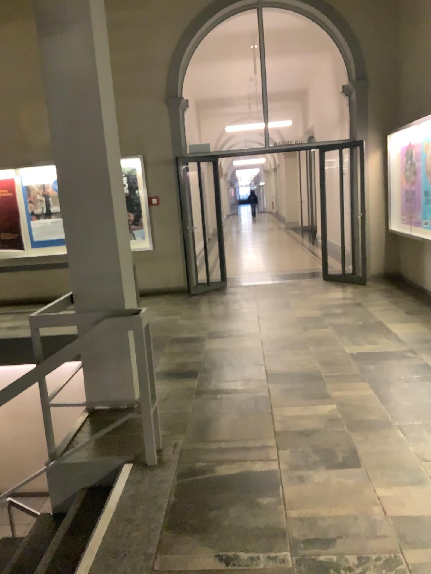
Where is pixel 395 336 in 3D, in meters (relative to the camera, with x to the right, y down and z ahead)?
(1.78, 0.55, 4.73)

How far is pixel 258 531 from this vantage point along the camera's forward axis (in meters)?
2.17

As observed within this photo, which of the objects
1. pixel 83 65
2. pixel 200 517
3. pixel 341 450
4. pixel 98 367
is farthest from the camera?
pixel 98 367

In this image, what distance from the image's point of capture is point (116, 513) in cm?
238

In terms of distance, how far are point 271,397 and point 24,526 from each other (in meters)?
1.83

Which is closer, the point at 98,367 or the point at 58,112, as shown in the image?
the point at 58,112

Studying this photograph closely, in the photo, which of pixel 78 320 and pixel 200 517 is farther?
pixel 78 320

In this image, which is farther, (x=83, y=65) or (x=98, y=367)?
(x=98, y=367)

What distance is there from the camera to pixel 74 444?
313 cm

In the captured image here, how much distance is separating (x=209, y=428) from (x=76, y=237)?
1612 millimetres

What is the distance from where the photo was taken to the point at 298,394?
357cm

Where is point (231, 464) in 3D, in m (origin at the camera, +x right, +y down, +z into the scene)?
(0.10, 1.05, 2.73)

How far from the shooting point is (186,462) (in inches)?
110

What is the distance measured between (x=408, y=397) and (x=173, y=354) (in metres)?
2.17

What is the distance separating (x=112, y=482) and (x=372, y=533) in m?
1.53

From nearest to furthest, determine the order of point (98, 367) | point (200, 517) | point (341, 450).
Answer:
1. point (200, 517)
2. point (341, 450)
3. point (98, 367)

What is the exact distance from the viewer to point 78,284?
347 centimetres

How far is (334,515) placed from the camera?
2.23 m

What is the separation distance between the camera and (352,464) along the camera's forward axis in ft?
8.59

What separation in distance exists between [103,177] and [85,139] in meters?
0.28

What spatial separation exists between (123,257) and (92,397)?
3.44 ft

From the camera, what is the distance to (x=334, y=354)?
436cm

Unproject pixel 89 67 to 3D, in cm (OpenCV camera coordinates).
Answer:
(-84, -144, 322)
